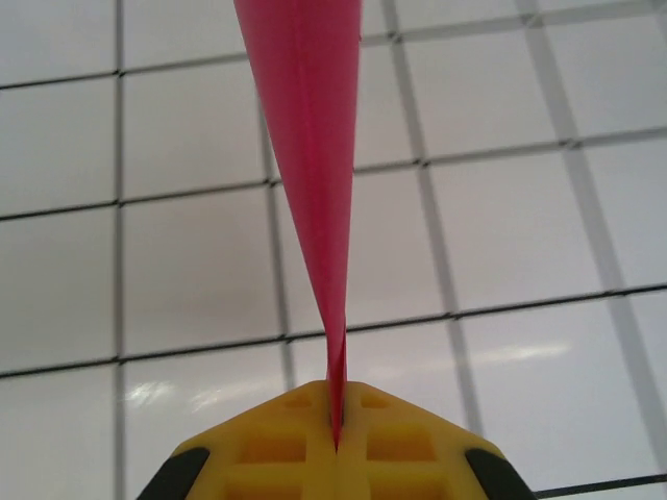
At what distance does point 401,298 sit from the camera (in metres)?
0.248

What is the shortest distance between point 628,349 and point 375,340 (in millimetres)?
147

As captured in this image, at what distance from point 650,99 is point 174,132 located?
32.5cm

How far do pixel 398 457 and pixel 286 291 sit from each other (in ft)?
0.604

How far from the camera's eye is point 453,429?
6.9cm

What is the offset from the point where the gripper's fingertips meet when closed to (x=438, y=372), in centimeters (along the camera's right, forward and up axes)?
(6.0, 14.3, -3.5)

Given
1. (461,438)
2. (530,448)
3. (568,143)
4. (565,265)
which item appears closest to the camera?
(461,438)

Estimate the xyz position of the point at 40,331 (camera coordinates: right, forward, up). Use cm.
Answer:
(-17.7, 24.8, -4.8)

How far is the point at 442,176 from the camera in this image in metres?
0.267

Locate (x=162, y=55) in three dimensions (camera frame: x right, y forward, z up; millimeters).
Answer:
(-123, 296, 142)

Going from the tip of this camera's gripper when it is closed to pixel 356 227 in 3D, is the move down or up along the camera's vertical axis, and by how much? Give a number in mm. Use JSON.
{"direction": "up", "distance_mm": 50}

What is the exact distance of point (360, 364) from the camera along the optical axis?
0.239m

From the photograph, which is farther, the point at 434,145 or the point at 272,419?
the point at 434,145

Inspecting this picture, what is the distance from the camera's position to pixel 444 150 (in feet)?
0.890

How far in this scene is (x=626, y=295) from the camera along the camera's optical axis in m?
0.246

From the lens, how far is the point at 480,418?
230mm

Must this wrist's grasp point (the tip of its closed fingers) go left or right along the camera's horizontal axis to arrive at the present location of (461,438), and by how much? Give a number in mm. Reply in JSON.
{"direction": "right", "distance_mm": 20}

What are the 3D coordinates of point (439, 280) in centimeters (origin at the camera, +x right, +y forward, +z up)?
(6.5, 25.0, -1.7)

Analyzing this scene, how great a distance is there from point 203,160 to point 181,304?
3.77 inches

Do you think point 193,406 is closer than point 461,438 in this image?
No

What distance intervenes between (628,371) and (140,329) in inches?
11.31

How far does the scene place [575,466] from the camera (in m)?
0.223

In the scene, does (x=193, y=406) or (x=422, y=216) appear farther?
(x=422, y=216)

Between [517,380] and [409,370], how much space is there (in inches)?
2.45

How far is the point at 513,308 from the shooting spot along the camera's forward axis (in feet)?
0.805

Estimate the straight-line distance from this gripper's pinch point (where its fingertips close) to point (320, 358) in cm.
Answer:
15.0

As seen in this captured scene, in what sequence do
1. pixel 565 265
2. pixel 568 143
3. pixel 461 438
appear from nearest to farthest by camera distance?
pixel 461 438 → pixel 565 265 → pixel 568 143
